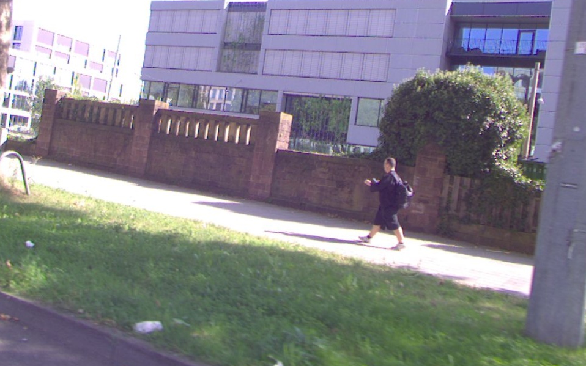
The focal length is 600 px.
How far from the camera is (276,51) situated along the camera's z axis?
56.7 meters

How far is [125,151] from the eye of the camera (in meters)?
19.8

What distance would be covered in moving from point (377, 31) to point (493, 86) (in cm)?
3880

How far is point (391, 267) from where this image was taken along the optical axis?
9.14 m

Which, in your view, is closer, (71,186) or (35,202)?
(35,202)

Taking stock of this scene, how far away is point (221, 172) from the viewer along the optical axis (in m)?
18.0

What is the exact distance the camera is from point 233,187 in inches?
701

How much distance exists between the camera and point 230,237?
9.37m

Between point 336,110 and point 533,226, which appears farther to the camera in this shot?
point 336,110

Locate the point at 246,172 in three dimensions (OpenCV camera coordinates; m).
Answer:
(-1.36, -0.31, 17.62)

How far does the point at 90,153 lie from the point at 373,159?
10.1 metres

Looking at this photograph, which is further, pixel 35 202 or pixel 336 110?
pixel 336 110

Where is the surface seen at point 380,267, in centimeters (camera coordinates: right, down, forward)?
(128, 120, 921)

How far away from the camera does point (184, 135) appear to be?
746 inches

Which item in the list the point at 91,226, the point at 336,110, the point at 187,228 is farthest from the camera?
the point at 336,110

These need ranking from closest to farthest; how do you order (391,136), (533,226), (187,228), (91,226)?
(91,226), (187,228), (533,226), (391,136)

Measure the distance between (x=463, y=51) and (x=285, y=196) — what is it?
38746mm

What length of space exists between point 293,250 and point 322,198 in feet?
24.2

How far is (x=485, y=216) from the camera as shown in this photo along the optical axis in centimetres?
1452

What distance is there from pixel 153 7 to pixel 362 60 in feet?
82.9

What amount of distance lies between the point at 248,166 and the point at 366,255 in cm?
791

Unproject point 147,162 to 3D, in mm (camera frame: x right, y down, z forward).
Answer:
(-4741, -655, 19299)

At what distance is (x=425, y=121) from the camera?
15.2 m
